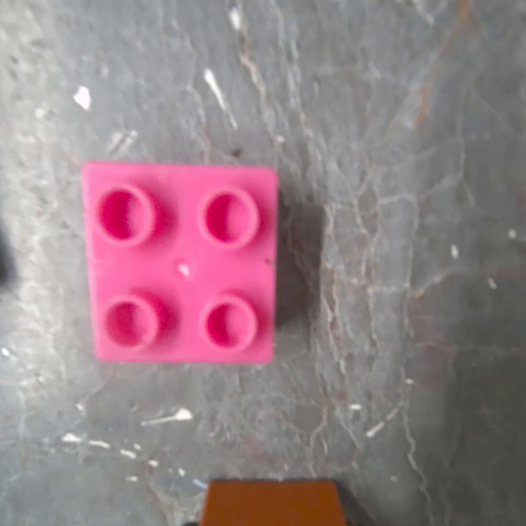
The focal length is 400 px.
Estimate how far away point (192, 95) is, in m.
0.079
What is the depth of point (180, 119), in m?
0.080
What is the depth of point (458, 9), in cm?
7.8
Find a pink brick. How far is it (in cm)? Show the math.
Position in the image: (180, 225)
Edge pixels: (87, 261), (275, 266)
Span in pixels = sqrt((275 - 87)^2 + (266 - 261)^2) = 188 px
Actual span ≈ 3.1 cm
Distance = focal length * actual span / span in pixels = 400 * 3.1 / 188 = 6.6 cm
